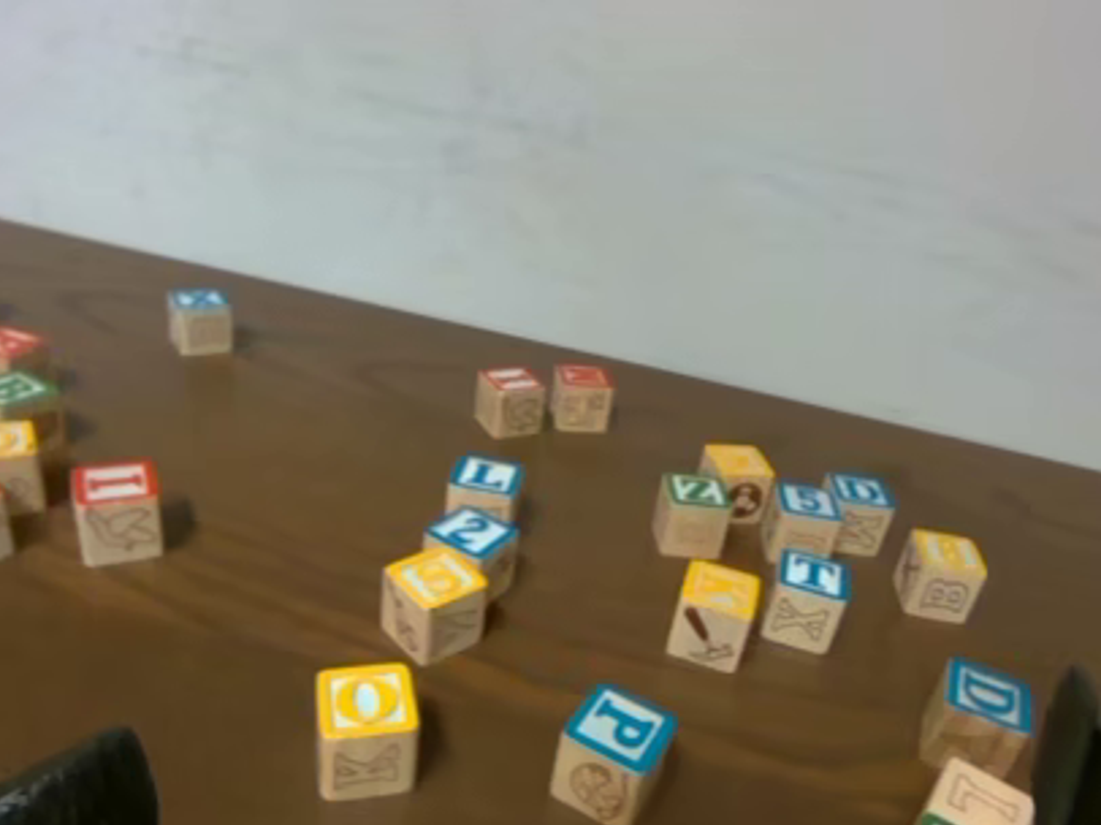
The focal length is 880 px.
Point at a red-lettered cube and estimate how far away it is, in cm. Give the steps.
Pixel: (117, 511)
Edges: (112, 465), (122, 560)
Size in pixels = √((122 − 112)² + (560 − 465)²) = 96 px
Actual size ≈ 3.9 cm
Depth = focal length × actual size / size in pixels = 880 × 3.9 / 96 = 35.8 cm
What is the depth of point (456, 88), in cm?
56.0
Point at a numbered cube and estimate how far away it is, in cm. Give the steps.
Pixel: (616, 734)
Edges: (582, 811), (639, 697)
Size in pixels = √((639 − 582)² + (811 − 697)²) = 127 px
Actual size ≈ 4.2 cm
Depth = focal length × actual size / size in pixels = 880 × 4.2 / 127 = 29.1 cm
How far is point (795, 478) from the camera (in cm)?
51.8
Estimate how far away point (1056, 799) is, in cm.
9.1
